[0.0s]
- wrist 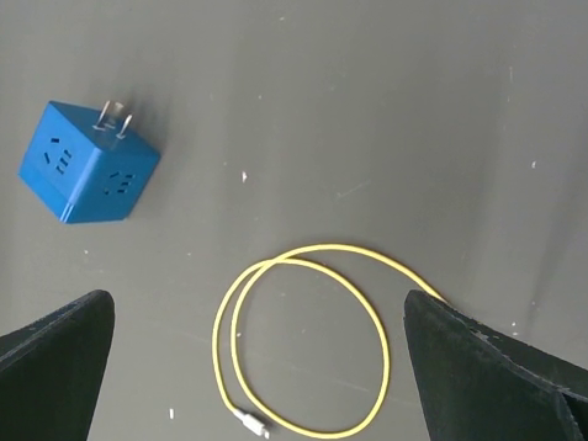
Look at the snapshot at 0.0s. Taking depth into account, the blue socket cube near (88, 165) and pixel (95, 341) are 7.7 inches apart.
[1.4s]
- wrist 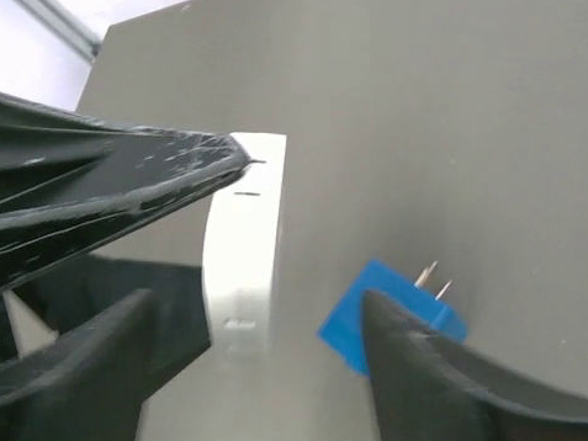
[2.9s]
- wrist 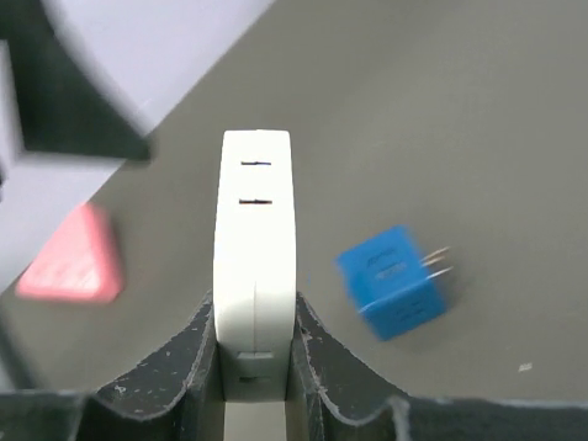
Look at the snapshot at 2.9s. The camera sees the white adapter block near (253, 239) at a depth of 3.9 inches.
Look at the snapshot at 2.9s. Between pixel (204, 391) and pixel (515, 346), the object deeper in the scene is pixel (515, 346).
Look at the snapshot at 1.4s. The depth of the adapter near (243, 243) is 5.1 inches.
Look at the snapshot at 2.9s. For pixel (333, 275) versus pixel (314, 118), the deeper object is pixel (314, 118).
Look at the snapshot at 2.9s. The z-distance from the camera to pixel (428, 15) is 24.0 inches.
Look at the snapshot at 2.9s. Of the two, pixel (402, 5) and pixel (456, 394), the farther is pixel (402, 5).
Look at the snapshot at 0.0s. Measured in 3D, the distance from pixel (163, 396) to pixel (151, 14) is 11.0 inches.
